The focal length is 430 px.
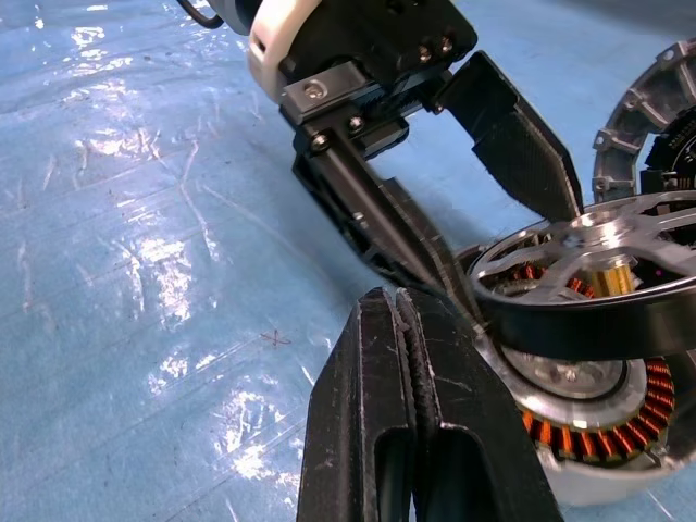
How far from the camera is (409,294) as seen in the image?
0.291 feet

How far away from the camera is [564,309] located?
0.091 meters

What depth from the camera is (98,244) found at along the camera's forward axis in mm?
220

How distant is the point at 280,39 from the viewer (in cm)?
13.9

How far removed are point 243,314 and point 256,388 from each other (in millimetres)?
37

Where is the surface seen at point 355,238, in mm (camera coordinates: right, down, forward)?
(3, -7, 132)

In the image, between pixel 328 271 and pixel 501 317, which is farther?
pixel 328 271

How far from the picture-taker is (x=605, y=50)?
39.7 centimetres

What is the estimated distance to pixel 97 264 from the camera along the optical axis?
0.210 metres

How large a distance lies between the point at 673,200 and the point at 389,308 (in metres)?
0.092

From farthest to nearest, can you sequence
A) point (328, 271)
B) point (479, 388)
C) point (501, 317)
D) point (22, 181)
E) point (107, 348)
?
point (22, 181), point (328, 271), point (107, 348), point (501, 317), point (479, 388)

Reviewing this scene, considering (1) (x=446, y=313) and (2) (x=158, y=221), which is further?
(2) (x=158, y=221)

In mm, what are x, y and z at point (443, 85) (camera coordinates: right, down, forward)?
(36, -65, 156)

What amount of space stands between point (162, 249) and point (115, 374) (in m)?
0.070

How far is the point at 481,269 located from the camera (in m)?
0.138

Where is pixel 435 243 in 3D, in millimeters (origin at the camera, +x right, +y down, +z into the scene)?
(25, -5, 119)

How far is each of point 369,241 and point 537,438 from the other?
0.070 m

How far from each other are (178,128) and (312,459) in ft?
0.950

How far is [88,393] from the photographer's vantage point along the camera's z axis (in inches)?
6.48

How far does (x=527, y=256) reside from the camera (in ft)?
0.441

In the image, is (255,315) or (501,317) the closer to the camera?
(501,317)

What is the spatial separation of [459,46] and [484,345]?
93 millimetres

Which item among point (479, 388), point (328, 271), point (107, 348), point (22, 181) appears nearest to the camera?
point (479, 388)
